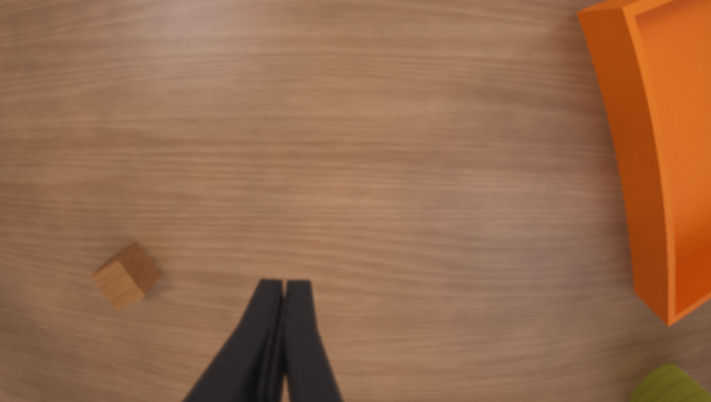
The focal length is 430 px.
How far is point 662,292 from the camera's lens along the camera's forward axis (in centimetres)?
24.5

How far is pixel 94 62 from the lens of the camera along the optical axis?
0.226 metres

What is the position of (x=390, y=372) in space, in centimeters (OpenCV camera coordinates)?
(2.8, 13.0, 30.9)

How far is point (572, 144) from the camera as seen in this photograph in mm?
252

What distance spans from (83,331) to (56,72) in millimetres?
211

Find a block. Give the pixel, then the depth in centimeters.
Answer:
(126, 275), 24.4 centimeters

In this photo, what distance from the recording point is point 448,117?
0.803 ft

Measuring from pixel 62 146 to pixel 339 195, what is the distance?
19.2 cm

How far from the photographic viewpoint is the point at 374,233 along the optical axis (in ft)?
0.882

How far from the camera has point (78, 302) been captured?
28.7cm

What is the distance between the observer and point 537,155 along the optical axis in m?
0.254

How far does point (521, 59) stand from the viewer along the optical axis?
23.3cm

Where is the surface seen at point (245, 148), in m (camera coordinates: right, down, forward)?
(-0.065, -0.031, 0.248)
